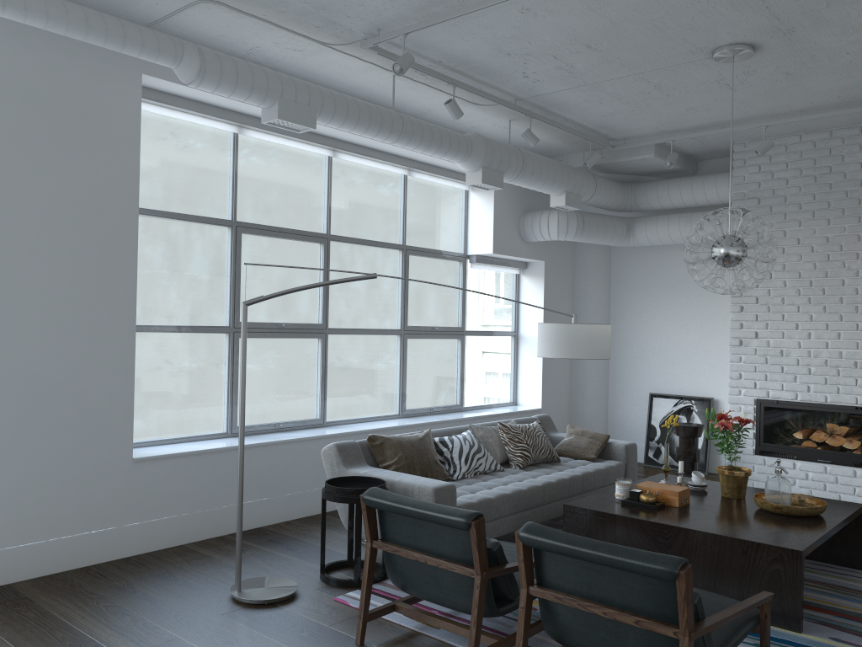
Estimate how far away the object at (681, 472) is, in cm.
498.8
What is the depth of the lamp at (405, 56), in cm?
438.9
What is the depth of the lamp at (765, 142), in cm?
615.3
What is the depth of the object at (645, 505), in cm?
441.7
